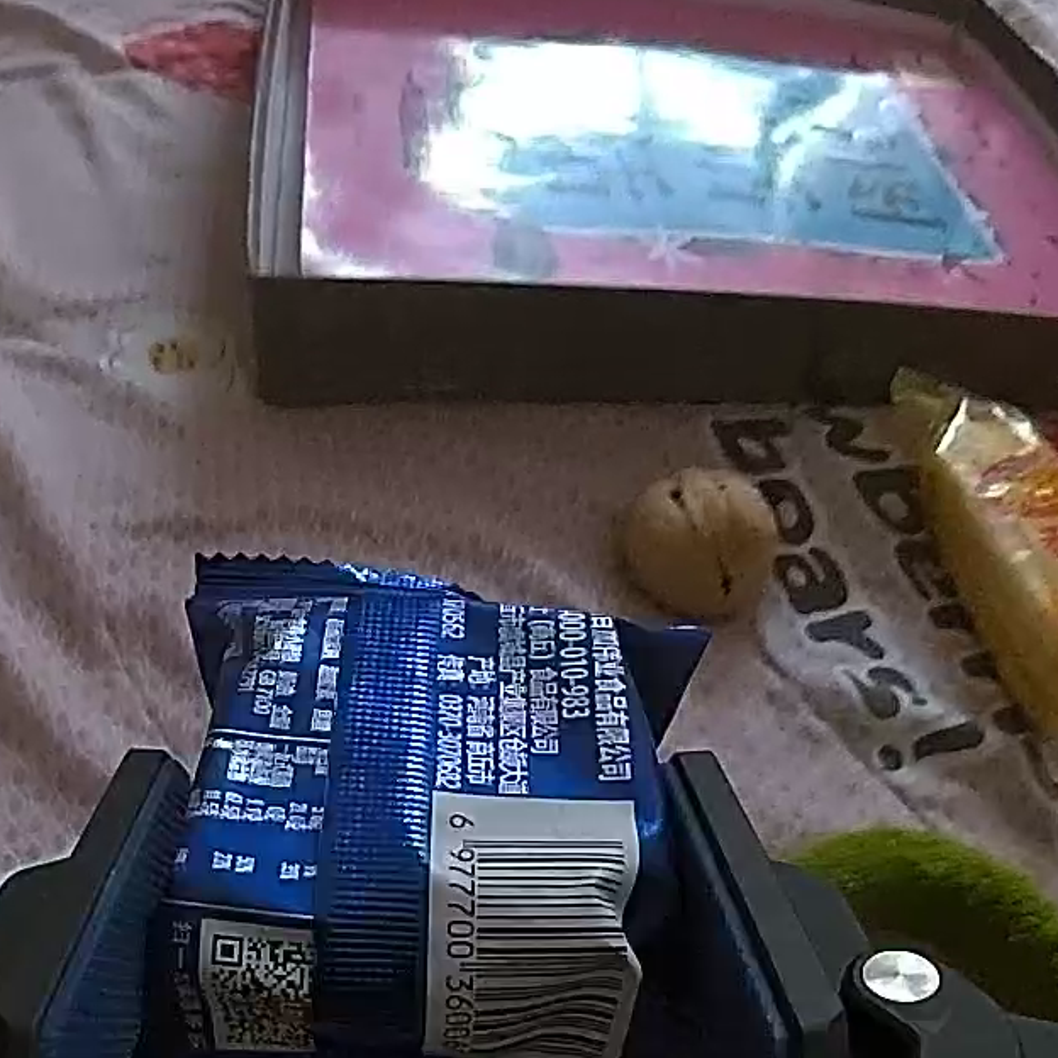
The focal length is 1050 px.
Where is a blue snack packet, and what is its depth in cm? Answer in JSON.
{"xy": [423, 897], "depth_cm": 9.9}
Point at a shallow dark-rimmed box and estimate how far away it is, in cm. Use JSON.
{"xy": [545, 163], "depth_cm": 31.1}
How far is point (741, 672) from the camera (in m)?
0.21
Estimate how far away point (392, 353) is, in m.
0.24
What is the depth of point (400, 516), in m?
0.23
